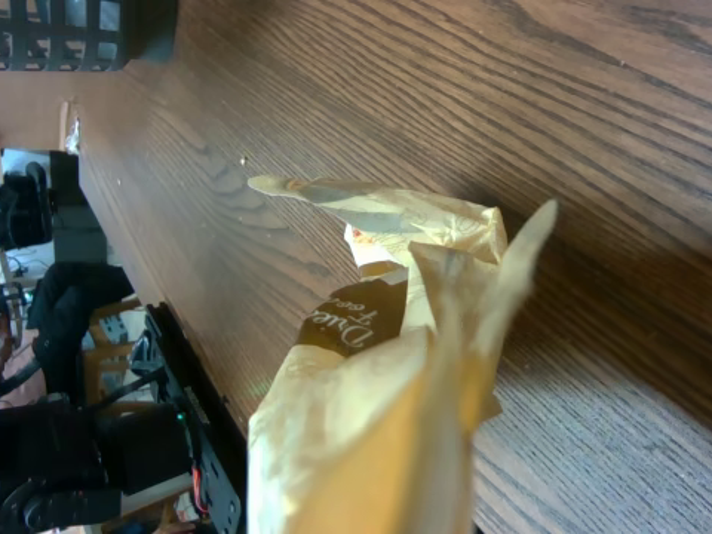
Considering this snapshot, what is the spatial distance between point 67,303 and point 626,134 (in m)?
2.43

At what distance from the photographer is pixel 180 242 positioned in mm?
479

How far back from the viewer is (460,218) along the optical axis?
0.506 ft

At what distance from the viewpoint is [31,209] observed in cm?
350.3

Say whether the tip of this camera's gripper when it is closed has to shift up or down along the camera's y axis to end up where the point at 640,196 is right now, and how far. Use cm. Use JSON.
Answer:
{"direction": "up", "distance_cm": 5.6}

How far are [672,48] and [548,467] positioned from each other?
15.1cm

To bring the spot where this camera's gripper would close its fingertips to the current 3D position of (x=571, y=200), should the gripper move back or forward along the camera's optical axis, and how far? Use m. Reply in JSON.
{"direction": "forward", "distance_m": 0.068}

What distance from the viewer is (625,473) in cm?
8.7

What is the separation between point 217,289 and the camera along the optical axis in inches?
16.52

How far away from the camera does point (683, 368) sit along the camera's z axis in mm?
142

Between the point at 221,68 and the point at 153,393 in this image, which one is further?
the point at 153,393

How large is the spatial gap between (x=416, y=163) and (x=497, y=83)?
0.05m

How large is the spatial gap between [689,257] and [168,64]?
0.45 m

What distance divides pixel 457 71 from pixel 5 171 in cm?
433.2

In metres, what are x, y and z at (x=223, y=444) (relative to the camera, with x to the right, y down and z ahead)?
(-0.110, 0.148, 0.407)

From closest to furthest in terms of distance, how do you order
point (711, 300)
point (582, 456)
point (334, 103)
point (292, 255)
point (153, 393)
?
1. point (711, 300)
2. point (582, 456)
3. point (334, 103)
4. point (292, 255)
5. point (153, 393)

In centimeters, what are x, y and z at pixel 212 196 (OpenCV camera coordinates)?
(-11.8, -5.8, 40.3)

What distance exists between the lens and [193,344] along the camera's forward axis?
1.585 feet

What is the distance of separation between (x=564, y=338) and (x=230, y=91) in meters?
0.29

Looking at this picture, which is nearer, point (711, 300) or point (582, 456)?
point (711, 300)

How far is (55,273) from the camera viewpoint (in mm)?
2200

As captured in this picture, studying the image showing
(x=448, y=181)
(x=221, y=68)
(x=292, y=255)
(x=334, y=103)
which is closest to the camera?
(x=448, y=181)

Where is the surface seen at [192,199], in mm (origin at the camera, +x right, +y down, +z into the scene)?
(-147, -61, 440)

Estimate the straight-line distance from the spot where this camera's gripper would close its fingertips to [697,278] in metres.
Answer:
0.11

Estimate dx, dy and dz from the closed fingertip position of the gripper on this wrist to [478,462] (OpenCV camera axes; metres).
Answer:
(0.050, 0.052, 0.115)

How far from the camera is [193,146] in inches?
16.59

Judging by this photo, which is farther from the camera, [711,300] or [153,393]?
[153,393]
